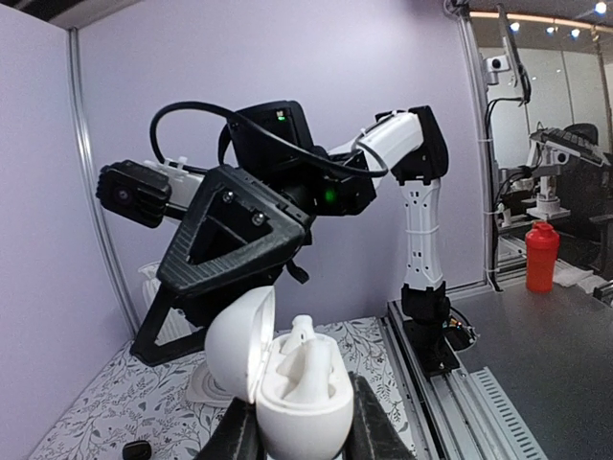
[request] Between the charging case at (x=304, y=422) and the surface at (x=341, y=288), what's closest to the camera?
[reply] The charging case at (x=304, y=422).
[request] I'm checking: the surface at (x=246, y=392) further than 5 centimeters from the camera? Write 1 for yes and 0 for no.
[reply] 1
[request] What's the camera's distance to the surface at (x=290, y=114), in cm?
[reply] 26 centimeters.
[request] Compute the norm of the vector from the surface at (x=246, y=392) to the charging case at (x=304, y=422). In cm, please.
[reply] 2 centimeters.
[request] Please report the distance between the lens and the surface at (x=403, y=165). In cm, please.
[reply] 51 centimeters.
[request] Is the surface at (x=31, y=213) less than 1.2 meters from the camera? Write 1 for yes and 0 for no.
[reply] 1
